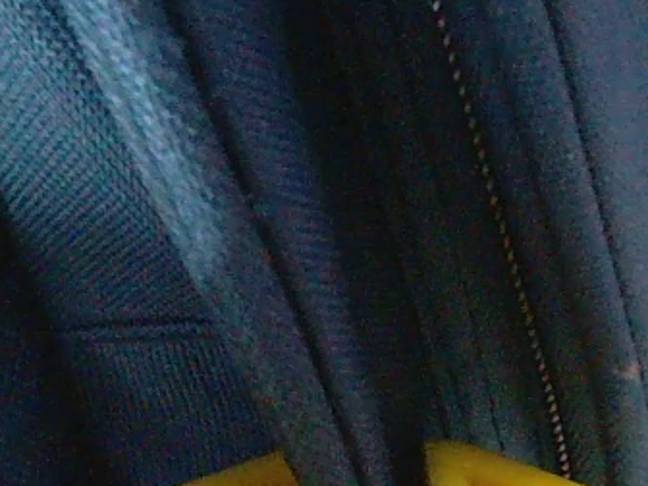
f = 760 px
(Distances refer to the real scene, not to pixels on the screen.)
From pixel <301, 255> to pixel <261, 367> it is 1cm.
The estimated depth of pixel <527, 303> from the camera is 8cm.
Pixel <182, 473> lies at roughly 9cm from the camera.
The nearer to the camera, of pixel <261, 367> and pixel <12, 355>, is pixel <261, 367>.
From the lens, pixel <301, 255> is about 6cm away.
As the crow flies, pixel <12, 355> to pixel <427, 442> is 5cm.
